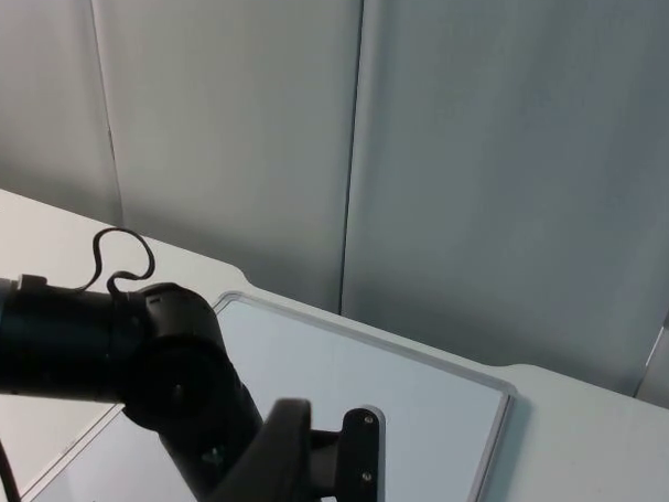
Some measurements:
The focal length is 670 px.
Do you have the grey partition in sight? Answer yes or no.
yes
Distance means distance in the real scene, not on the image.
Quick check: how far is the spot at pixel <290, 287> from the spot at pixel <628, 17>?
565 mm
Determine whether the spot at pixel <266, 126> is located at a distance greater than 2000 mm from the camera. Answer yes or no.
no
